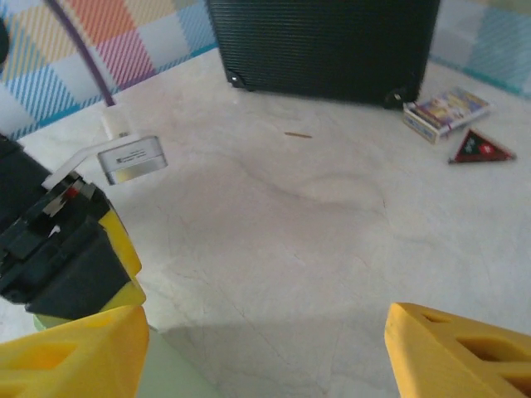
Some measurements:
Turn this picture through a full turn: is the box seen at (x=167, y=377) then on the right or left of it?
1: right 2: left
2: left
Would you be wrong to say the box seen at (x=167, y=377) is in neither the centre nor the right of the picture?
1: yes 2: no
2: no
